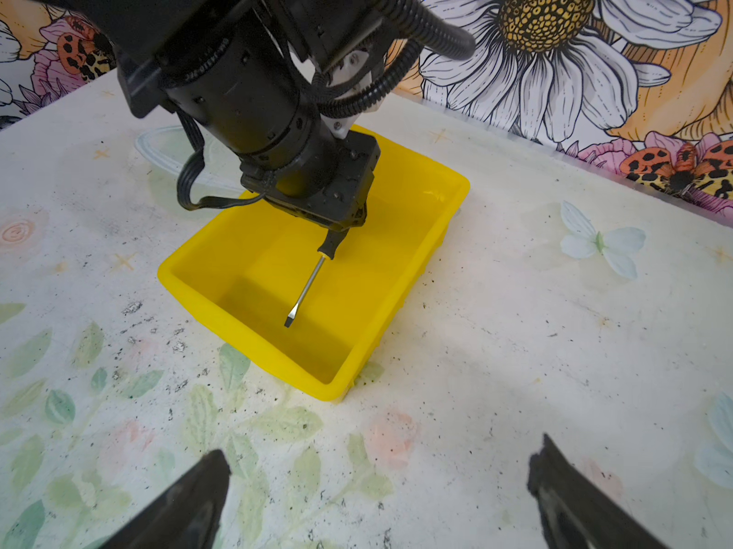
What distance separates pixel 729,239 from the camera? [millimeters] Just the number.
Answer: 361
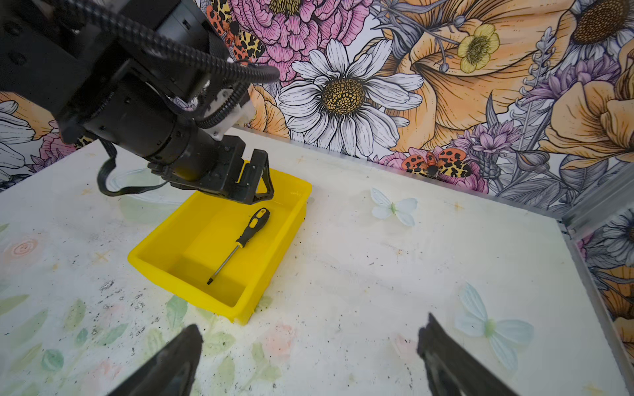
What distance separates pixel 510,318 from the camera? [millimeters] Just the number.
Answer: 342
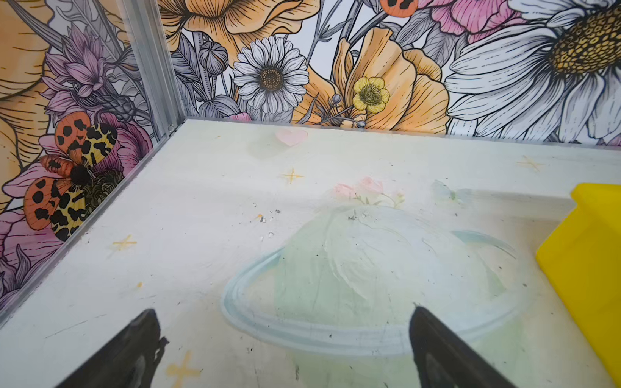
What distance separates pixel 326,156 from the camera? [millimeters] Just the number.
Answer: 367
